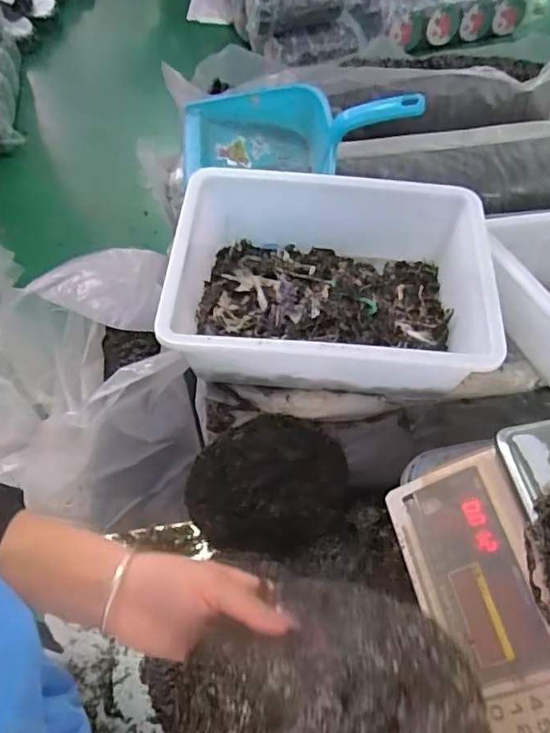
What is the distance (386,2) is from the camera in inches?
95.25

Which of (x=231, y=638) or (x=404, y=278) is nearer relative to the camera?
(x=231, y=638)

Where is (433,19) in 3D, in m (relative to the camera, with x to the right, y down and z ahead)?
(0.646, -1.399, 2.405)

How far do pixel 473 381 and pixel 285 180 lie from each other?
0.327m

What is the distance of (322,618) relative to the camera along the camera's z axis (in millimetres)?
382

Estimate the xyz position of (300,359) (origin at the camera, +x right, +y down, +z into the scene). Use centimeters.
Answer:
(2.6, -0.5, 58.3)

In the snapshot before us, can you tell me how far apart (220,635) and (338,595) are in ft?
0.281

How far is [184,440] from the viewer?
38.78 inches

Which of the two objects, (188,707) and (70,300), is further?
(70,300)

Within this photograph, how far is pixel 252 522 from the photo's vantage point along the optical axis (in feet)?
2.249

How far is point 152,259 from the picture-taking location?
40.22 inches

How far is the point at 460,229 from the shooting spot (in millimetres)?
709

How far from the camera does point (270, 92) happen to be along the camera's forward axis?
2.773 ft

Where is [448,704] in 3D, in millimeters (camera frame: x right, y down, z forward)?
(105, 204, 336)

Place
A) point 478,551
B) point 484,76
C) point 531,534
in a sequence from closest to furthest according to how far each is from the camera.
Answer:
point 531,534, point 478,551, point 484,76

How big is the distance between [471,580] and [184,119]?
30.07 inches

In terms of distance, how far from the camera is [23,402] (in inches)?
56.30

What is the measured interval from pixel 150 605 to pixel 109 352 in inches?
34.95

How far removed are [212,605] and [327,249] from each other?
50.5cm

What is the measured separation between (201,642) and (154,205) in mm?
1790

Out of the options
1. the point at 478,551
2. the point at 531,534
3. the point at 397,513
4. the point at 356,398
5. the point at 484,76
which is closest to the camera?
the point at 531,534

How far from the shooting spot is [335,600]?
386 millimetres

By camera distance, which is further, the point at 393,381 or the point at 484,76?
the point at 484,76
